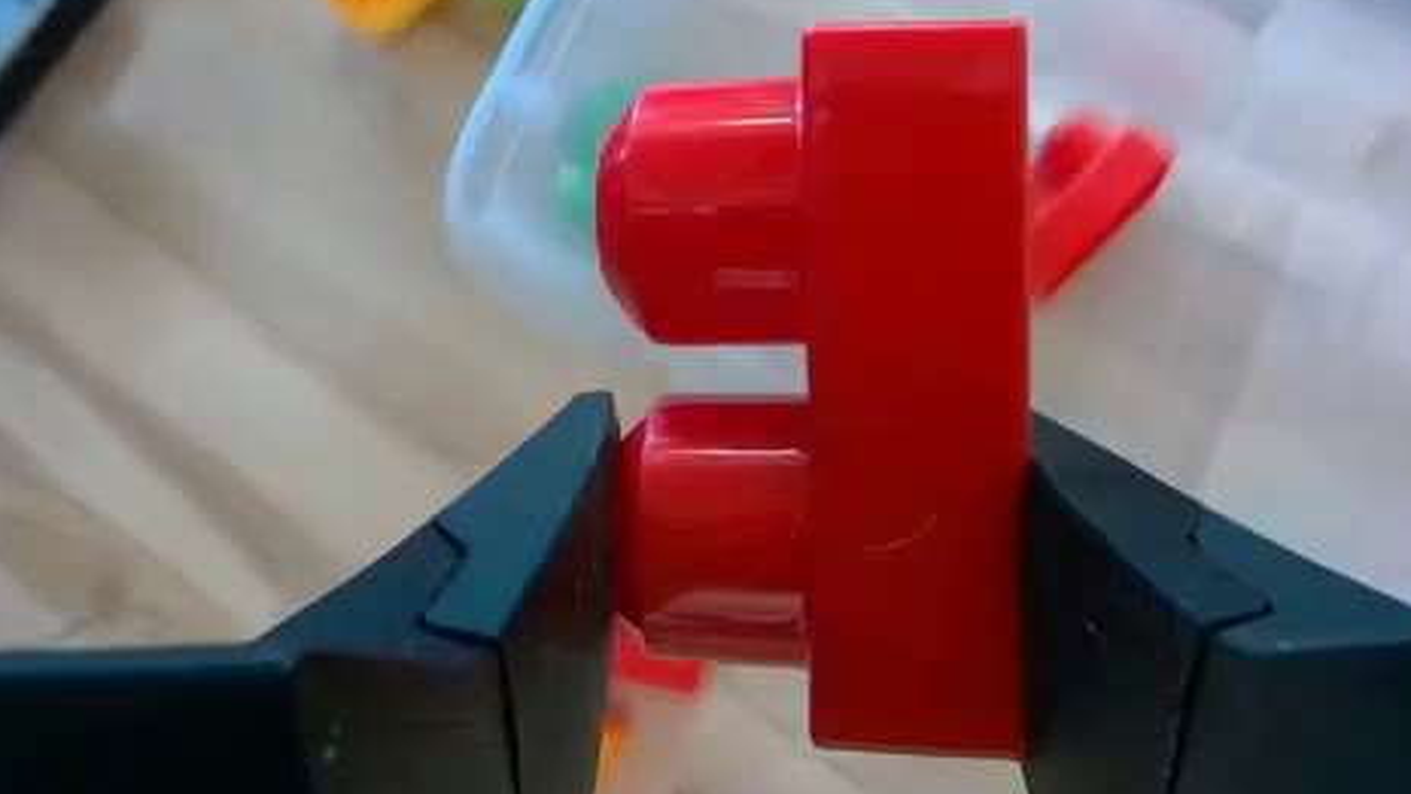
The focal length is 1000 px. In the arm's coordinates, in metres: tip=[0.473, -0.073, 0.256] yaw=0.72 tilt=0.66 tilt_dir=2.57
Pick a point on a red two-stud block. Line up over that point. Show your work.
Red two-stud block: pixel (843, 369)
Spot straight below the gripper: (809, 451)
Offset right in the image ≈ 0.006 m
Offset up in the image ≈ 0.004 m
Image right, in the arm's axes = (cos(yaw), sin(yaw)) = (cos(0.72), sin(0.72)) = (0.752, 0.659)
Image up, in the arm's axes = (-sin(yaw), cos(yaw)) = (-0.659, 0.752)
Move = offset right × image right + offset up × image up = 0.006 × (0.752, 0.659) + 0.004 × (-0.659, 0.752) = (0.002, 0.007) m
Goal = tip + move = (0.473, -0.073) + (0.002, 0.007) = (0.475, -0.066) m
Length of the move = √(0.002² + 0.007²) = 0.007 m
Lined up to begin with (within 0.02 m)? 0.007 < 0.02, so yes
